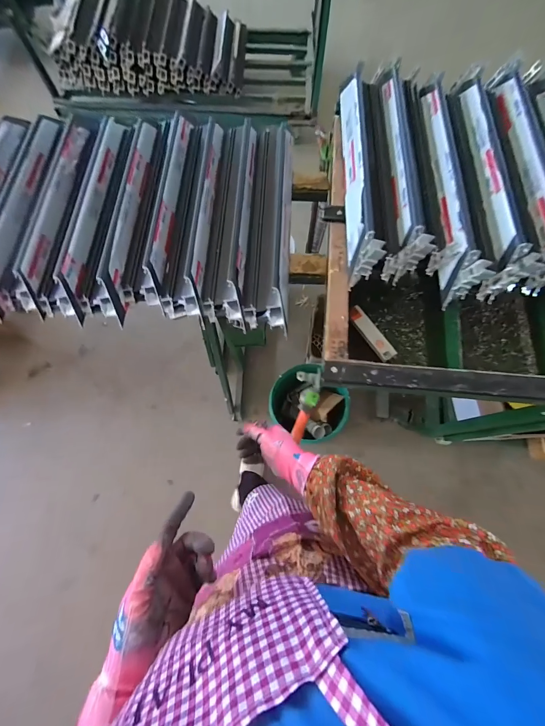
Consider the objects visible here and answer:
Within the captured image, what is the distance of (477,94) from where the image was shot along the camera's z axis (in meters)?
0.615

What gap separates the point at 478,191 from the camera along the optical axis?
586mm

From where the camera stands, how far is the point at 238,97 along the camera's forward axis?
1602 millimetres

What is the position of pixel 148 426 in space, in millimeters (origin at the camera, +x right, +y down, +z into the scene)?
(-566, 287, 1386)

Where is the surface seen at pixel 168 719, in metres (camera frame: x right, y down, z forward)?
(-0.061, 0.210, 0.179)

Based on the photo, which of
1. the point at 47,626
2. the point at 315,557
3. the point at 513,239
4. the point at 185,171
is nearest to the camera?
the point at 315,557

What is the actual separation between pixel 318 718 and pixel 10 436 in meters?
1.742

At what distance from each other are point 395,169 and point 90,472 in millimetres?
1559

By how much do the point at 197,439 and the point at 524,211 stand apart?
1278 millimetres

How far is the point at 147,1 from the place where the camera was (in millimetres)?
1486

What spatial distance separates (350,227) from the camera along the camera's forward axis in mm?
578

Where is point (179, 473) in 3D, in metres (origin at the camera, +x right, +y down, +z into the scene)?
(-0.405, 0.479, 1.319)

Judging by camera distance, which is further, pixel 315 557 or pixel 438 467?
pixel 438 467

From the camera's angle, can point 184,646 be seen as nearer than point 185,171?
Yes

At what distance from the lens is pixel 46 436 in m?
1.409

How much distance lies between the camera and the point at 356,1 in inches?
69.48

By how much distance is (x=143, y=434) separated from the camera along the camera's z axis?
1.382m

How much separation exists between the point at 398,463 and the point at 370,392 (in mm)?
314

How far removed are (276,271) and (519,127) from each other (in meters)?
0.570

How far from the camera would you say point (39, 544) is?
4.245 feet

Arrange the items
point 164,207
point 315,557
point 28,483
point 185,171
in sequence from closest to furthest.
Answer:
point 315,557 < point 164,207 < point 185,171 < point 28,483

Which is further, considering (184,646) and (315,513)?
(315,513)

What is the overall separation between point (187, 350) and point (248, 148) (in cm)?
89.9
